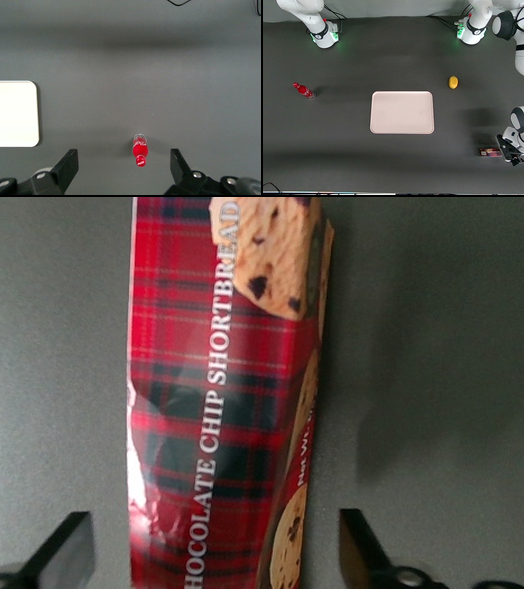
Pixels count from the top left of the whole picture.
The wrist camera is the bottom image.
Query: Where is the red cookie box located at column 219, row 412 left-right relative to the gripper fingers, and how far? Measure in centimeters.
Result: 0.6 centimetres to the right
